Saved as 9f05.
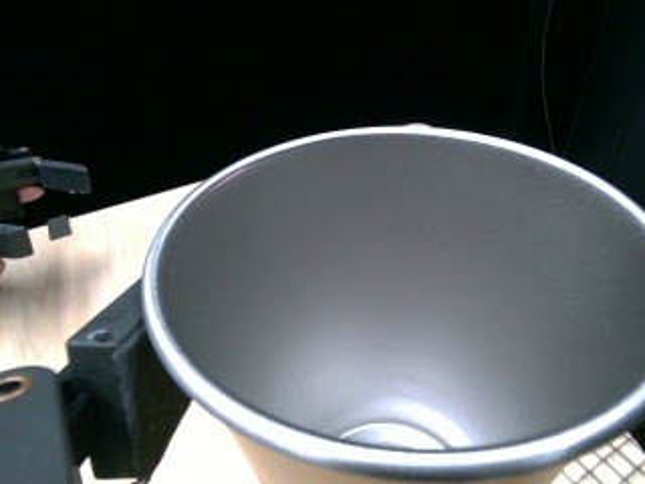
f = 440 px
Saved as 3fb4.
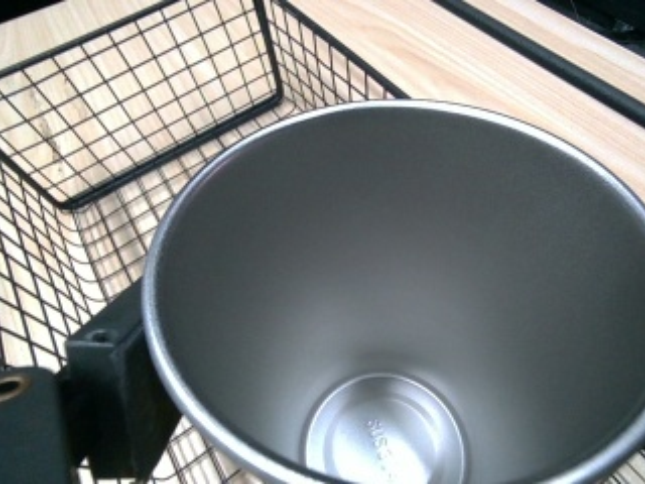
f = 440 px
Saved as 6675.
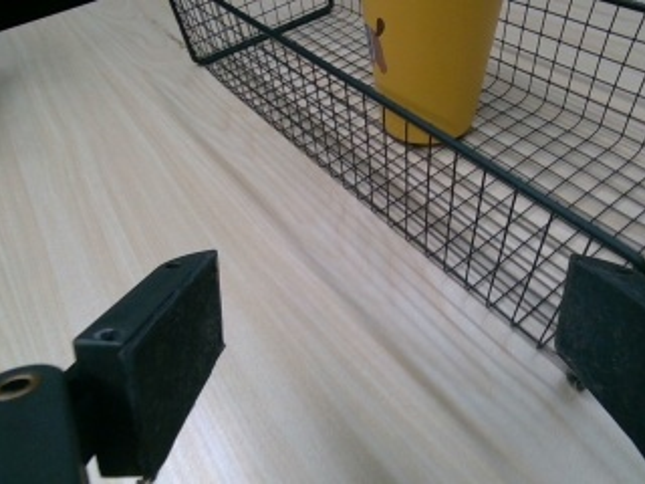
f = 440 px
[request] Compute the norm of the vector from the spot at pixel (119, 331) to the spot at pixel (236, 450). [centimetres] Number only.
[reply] 13
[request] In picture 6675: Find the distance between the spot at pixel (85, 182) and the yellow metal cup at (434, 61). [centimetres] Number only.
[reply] 23
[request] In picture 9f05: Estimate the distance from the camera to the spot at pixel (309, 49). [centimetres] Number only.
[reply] 100
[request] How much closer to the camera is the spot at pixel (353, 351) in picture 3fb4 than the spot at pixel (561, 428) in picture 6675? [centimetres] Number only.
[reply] 4
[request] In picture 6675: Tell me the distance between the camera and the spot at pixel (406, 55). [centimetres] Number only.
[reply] 22
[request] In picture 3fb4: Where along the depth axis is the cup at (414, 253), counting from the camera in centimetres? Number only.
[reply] 10
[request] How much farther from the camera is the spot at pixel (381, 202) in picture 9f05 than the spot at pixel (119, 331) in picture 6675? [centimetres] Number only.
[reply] 5
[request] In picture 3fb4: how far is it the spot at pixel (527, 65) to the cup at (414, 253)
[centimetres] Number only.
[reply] 23
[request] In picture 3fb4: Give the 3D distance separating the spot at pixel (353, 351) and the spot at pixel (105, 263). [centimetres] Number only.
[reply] 16
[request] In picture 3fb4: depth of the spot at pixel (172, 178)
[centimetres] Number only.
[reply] 25
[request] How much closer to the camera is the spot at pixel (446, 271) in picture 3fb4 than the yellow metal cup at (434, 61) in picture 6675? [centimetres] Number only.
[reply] 12
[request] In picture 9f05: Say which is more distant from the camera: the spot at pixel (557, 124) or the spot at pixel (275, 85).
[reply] spot at pixel (557, 124)
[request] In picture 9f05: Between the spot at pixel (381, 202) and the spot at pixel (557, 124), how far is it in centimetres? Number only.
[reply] 175
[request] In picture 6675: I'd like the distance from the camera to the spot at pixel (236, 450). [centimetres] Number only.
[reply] 17
